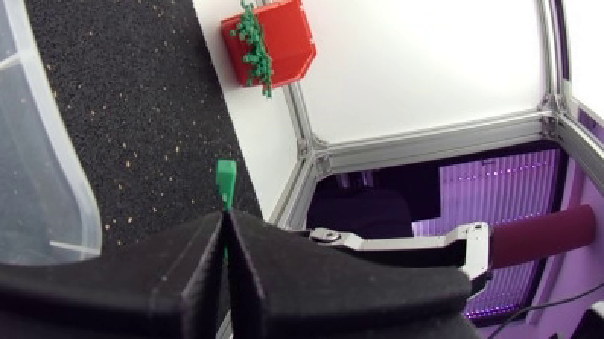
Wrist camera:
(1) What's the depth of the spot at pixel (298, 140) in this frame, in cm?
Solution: 94.6
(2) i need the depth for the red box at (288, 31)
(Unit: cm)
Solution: 72.2
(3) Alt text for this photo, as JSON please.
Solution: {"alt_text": "Dark gripper fingers holding a green object over a speckled black surface, with a metal frame and purple-lit background"}
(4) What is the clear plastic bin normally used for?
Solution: storing or holding things
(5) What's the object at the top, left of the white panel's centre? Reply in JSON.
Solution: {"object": "red container with green plant-like pieces"}
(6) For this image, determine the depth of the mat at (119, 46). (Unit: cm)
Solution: 31.9
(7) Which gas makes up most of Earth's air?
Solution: nitrogen
